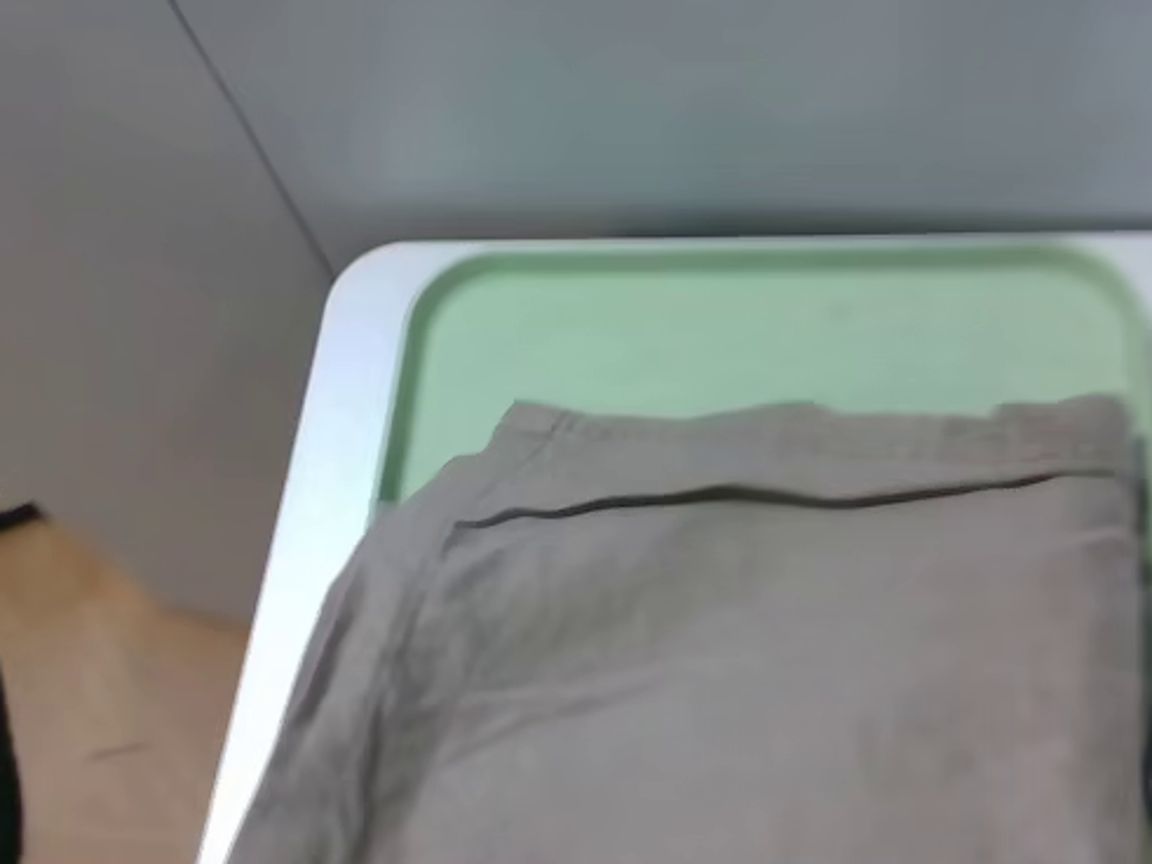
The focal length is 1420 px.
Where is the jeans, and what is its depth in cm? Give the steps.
Position in the image: (751, 672)
Opposite edges: (301, 662), (1143, 662)
Size in the image = 1143 − 301 = 842 px
True size ≈ 25.3 cm
Distance = focal length × true size ÷ size in the image = 1420 × 25.3 ÷ 842 = 42.7 cm
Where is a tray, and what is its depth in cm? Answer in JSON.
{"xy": [770, 320], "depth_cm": 51.7}
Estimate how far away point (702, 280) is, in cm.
53.1
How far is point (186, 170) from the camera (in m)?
0.587
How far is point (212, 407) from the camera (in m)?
0.821
